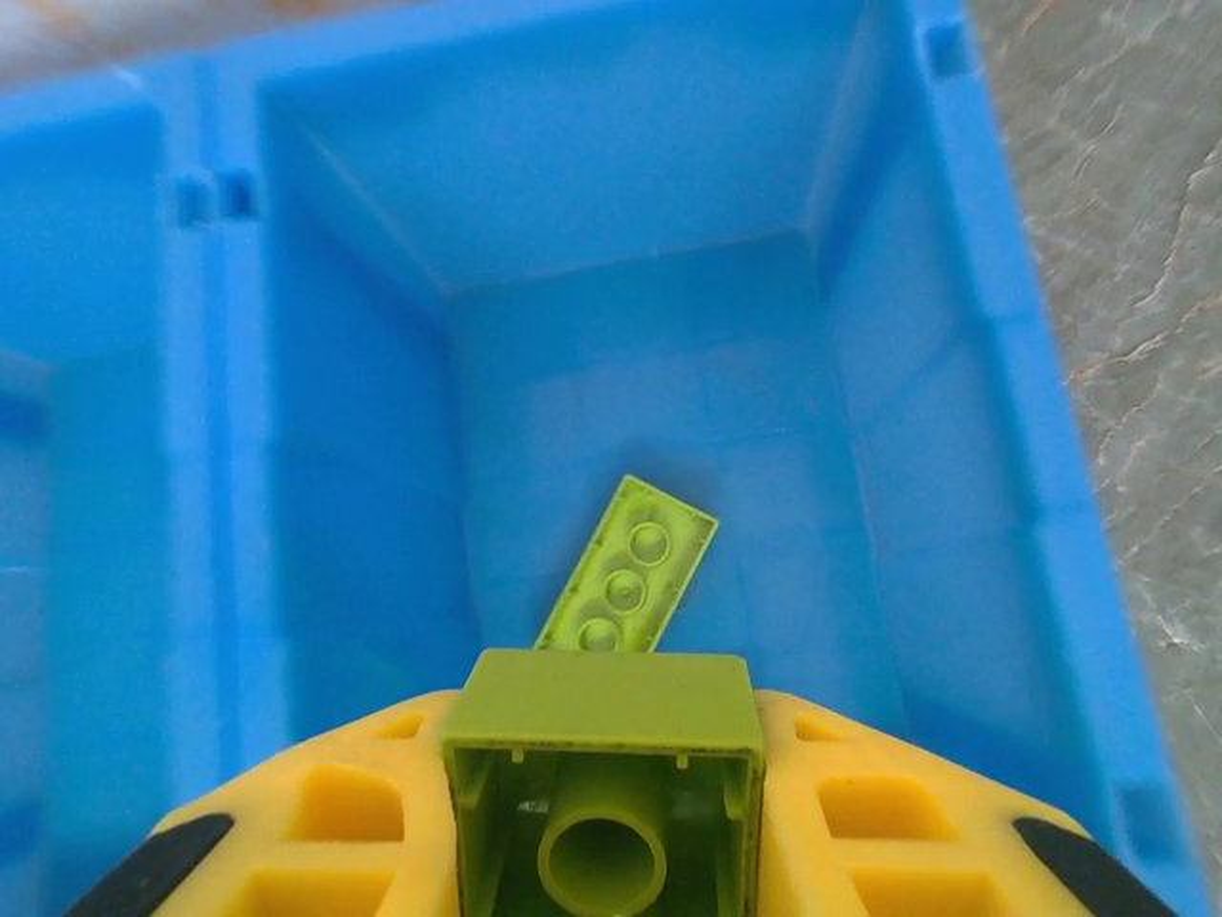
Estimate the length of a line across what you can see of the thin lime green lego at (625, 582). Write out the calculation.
Actual size ≈ 3.2 cm
Endpoints: (581, 559), (674, 608)
Apparent size = √((674 − 581)² + (608 − 559)²) = 105 px
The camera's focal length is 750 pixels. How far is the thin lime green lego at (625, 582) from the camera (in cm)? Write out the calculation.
Depth = focal length × actual size / apparent size = 750 × 3.2 / 105 = 22.9 cm
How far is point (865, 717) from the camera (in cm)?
22.0
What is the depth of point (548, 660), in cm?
8.1
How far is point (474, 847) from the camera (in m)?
0.06
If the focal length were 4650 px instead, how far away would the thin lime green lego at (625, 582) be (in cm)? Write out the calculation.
Depth = focal length × actual size / apparent size = 4650 × 3.2 / 105 = 141.7 cm
